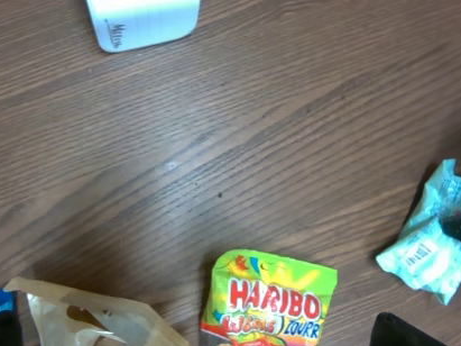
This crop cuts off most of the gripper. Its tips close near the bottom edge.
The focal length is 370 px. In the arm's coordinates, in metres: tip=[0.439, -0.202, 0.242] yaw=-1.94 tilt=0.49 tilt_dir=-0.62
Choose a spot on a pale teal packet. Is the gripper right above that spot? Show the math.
Pale teal packet: at (429, 258)
Where the gripper would land: (154, 245)
Gap right in the picture ~ 0.258 m
Gap up in the picture ~ -0.011 m
Picture right, in the arm's axes = (cos(yaw), sin(yaw)) = (cos(-1.94), sin(-1.94)) = (-0.361, -0.933)
Picture up, in the arm's axes = (-sin(yaw), cos(yaw)) = (0.933, -0.361)
Move = gap right * picture right + gap up * picture up = 0.258 * (-0.361, -0.933) + (-0.011) * (0.933, -0.361) = (-0.103, -0.237) m
Goal = tip + move = (0.439, -0.202) + (-0.103, -0.237) = (0.336, -0.439) m
Length of the move = sqrt((-0.103)**2 + (-0.237)**2) = 0.258 m
Lined up (within 0.02 m)? 0.258 >= 0.02, so no
